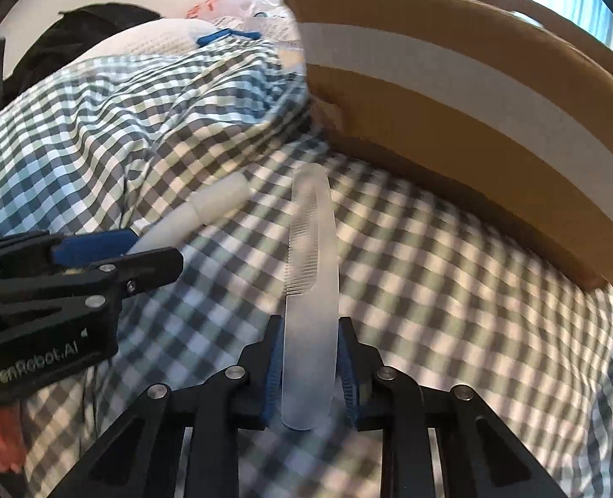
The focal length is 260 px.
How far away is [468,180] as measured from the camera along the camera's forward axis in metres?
0.130

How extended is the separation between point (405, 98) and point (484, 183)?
67 millimetres

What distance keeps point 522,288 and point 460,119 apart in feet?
0.361

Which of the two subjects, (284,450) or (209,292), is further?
(209,292)

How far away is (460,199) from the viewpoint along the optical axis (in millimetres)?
150

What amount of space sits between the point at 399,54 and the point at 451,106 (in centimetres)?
3.6

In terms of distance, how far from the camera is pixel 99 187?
13.0 centimetres

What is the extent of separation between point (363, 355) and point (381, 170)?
0.138m

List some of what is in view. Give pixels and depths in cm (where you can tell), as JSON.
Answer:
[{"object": "tube", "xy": [210, 210], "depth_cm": 15.2}, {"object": "frosted clear comb", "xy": [311, 269]}, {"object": "brown cardboard box", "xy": [458, 114], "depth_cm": 9.9}]

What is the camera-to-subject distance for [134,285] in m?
0.092

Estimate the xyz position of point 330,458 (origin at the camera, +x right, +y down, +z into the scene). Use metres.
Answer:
(0.010, 0.090, 0.084)

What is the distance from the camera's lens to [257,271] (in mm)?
136

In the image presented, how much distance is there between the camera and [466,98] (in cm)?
8.9

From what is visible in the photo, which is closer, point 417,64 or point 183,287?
point 417,64

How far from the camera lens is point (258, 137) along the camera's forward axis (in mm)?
178

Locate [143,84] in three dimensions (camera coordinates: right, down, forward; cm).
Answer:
(-16.3, -16.8, 18.3)

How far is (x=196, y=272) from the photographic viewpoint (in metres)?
0.138

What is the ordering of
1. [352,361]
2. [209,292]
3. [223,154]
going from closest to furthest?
[352,361]
[209,292]
[223,154]
